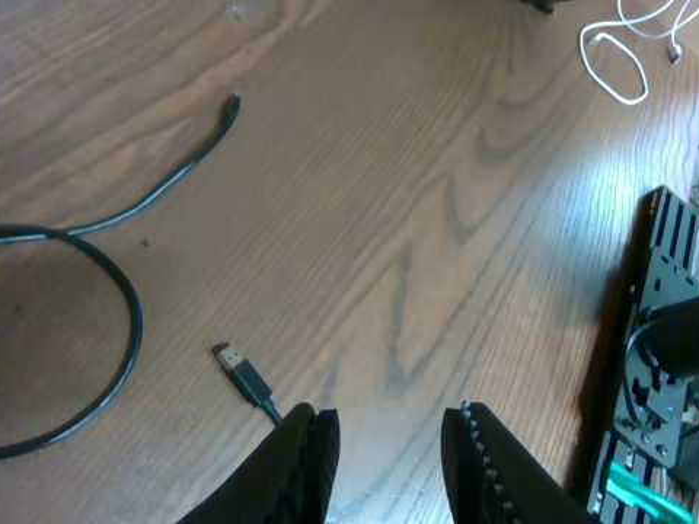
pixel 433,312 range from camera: 36 centimeters
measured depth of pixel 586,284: 43 centimeters
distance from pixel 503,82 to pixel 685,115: 32 centimeters
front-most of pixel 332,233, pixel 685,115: pixel 332,233
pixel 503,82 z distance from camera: 49 centimeters
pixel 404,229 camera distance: 38 centimeters
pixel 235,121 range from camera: 36 centimeters
